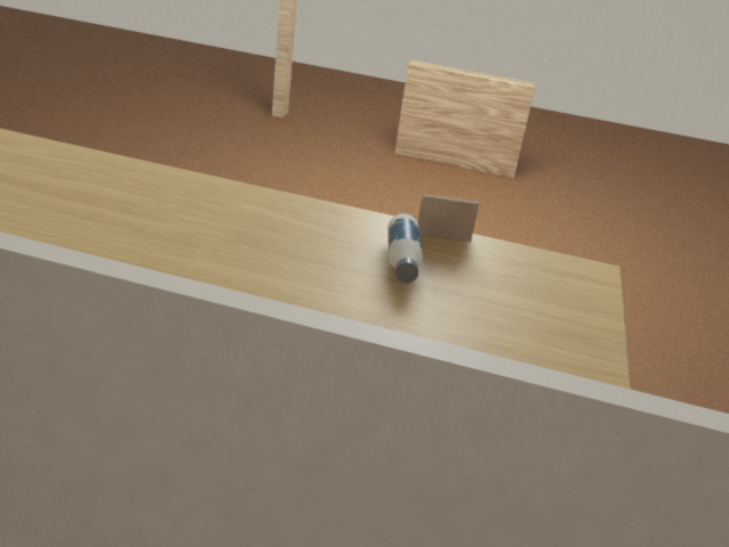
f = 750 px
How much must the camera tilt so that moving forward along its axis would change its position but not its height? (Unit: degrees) 28°
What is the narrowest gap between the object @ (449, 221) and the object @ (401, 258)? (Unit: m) 0.033m
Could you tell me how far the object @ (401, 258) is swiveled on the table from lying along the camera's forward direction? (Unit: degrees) 3°
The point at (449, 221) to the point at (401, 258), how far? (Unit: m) 0.168m
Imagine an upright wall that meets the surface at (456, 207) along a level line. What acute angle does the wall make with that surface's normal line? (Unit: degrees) 89°
